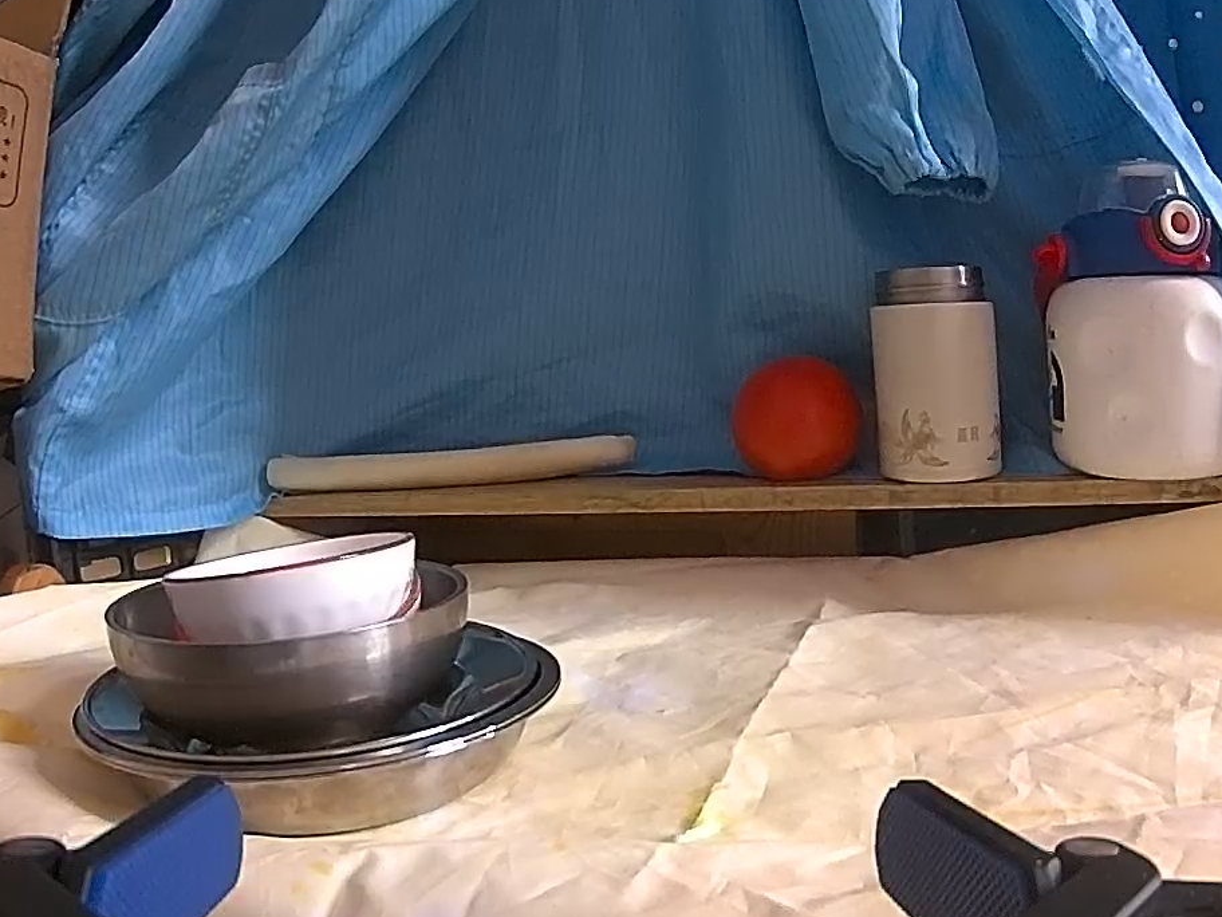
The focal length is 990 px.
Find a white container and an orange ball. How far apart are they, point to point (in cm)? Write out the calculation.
White container: at (937, 369), depth ≈ 46.6 cm
Orange ball: at (796, 412), depth ≈ 51.2 cm
Gap in the image plane ≈ 6.6 cm
Depth gap = 51.2 - 46.6 = 4.6 cm
Straight-line distance = √(gap in the image plane² + depth gap²) = √(6.6² + 4.6²) = 8.0 cm
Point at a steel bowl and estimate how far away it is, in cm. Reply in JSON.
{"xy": [319, 691], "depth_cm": 28.5}
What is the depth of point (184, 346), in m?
0.556
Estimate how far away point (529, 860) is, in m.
0.226
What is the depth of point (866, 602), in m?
0.503
